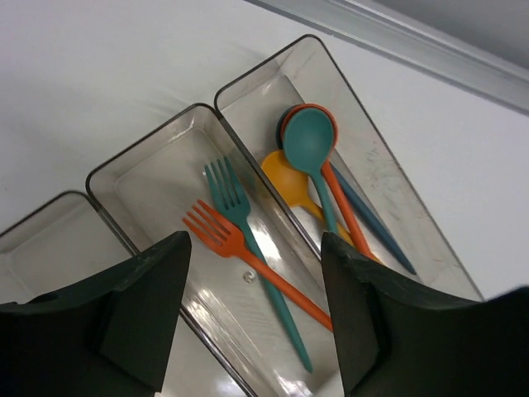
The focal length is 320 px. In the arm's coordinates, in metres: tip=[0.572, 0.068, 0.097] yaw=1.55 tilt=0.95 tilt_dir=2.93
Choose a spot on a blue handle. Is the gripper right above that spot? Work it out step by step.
Blue handle: pixel (372, 227)
Spot straight below the gripper: (229, 230)
Gap right in the picture ~ 0.116 m
Gap up in the picture ~ -0.001 m
Picture right, in the arm's axes = (cos(yaw), sin(yaw)) = (cos(1.55), sin(1.55)) = (0.021, 1.000)
Picture up, in the arm's axes = (-sin(yaw), cos(yaw)) = (-1.000, 0.021)
Move = gap right * picture right + gap up * picture up = 0.116 * (0.021, 1.000) + (-0.001) * (-1.000, 0.021) = (0.003, 0.116) m
Goal = tip + move = (0.572, 0.068) + (0.003, 0.116) = (0.575, 0.184) m
Distance to move = sqrt(0.003**2 + 0.116**2) = 0.116 m
Lined up (within 0.02 m)? 0.116 >= 0.02, so no
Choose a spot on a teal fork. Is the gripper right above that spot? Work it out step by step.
Teal fork: pixel (227, 189)
Spot straight below the gripper: (229, 230)
Gap right in the picture ~ -0.002 m
Gap up in the picture ~ 0.029 m
Picture right, in the arm's axes = (cos(yaw), sin(yaw)) = (cos(1.55), sin(1.55)) = (0.021, 1.000)
Picture up, in the arm's axes = (-sin(yaw), cos(yaw)) = (-1.000, 0.021)
Move = gap right * picture right + gap up * picture up = -0.002 * (0.021, 1.000) + 0.029 * (-1.000, 0.021) = (-0.029, -0.001) m
Goal = tip + move = (0.572, 0.068) + (-0.029, -0.001) = (0.543, 0.067) m
Distance to move = sqrt((-0.029)**2 + (-0.001)**2) = 0.029 m
Lined up (within 0.02 m)? 0.029 >= 0.02, so no
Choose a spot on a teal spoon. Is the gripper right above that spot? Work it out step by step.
Teal spoon: pixel (310, 144)
Spot straight below the gripper: (229, 230)
Gap right in the picture ~ 0.055 m
Gap up in the picture ~ 0.061 m
Picture right, in the arm's axes = (cos(yaw), sin(yaw)) = (cos(1.55), sin(1.55)) = (0.021, 1.000)
Picture up, in the arm's axes = (-sin(yaw), cos(yaw)) = (-1.000, 0.021)
Move = gap right * picture right + gap up * picture up = 0.055 * (0.021, 1.000) + 0.061 * (-1.000, 0.021) = (-0.060, 0.056) m
Goal = tip + move = (0.572, 0.068) + (-0.060, 0.056) = (0.512, 0.124) m
Distance to move = sqrt((-0.060)**2 + 0.056**2) = 0.082 m
Lined up (within 0.02 m)? 0.082 >= 0.02, so no
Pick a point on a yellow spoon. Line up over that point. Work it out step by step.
Yellow spoon: pixel (282, 174)
Spot straight below the gripper: (229, 230)
Gap right in the picture ~ 0.037 m
Gap up in the picture ~ 0.041 m
Picture right, in the arm's axes = (cos(yaw), sin(yaw)) = (cos(1.55), sin(1.55)) = (0.021, 1.000)
Picture up, in the arm's axes = (-sin(yaw), cos(yaw)) = (-1.000, 0.021)
Move = gap right * picture right + gap up * picture up = 0.037 * (0.021, 1.000) + 0.041 * (-1.000, 0.021) = (-0.040, 0.038) m
Goal = tip + move = (0.572, 0.068) + (-0.040, 0.038) = (0.532, 0.106) m
Distance to move = sqrt((-0.040)**2 + 0.038**2) = 0.055 m
Lined up to begin with (within 0.02 m)? 0.055 >= 0.02, so no
